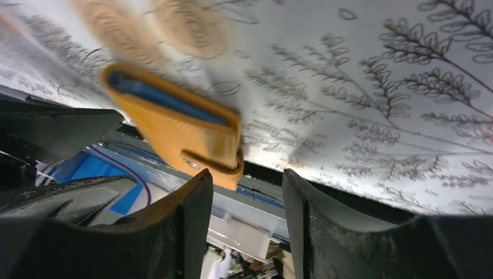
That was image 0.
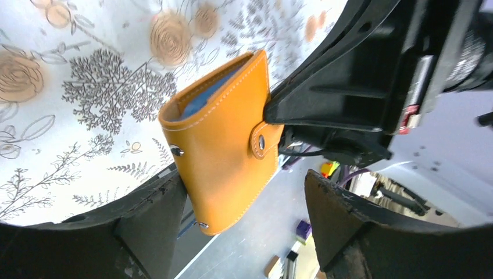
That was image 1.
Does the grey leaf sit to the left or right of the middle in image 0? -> Right.
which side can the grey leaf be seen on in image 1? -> Left.
